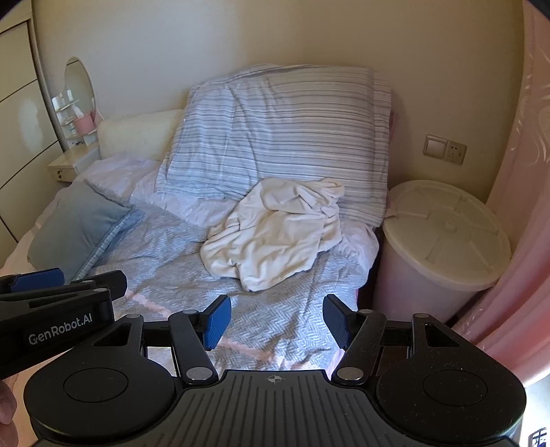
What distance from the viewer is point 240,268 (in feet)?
1.913

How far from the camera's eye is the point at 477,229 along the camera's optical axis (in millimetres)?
591

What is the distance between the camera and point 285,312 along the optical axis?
20.04 inches

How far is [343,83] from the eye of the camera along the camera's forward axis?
1.806ft

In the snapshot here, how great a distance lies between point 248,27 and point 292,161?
457mm

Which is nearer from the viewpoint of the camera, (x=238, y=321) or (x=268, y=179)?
(x=238, y=321)

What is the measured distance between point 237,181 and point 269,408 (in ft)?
2.370

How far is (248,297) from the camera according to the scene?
554mm

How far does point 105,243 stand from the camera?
644mm

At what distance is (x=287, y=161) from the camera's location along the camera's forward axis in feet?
2.228

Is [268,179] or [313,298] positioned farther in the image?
[268,179]

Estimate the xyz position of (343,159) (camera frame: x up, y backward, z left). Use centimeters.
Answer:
(21.7, -62.6, -20.5)

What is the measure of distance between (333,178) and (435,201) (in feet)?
1.225

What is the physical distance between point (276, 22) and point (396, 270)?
31.49 inches

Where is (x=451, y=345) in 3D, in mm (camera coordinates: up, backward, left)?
(-34, -62, -61)

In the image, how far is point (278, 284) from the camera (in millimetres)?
563

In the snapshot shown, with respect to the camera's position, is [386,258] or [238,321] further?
[386,258]

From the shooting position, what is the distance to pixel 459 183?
0.702 m

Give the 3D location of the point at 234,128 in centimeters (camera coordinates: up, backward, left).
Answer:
(32.9, -68.7, 8.9)

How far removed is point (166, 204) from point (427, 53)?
35.84 inches

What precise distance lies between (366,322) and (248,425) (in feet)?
0.192
